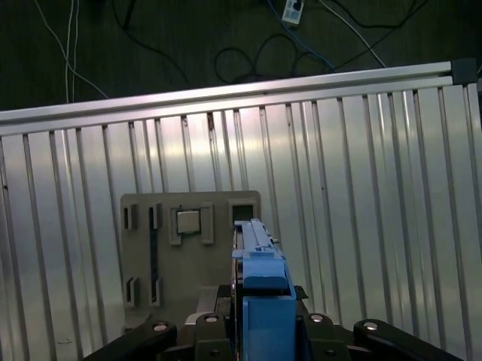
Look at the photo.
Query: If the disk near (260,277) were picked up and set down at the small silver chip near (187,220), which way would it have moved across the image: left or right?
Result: Left.
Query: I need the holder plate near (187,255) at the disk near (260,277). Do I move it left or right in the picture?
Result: Right.
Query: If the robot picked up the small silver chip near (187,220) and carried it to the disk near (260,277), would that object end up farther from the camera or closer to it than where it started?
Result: Closer.
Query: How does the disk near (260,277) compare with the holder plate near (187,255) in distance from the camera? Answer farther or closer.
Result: Closer.
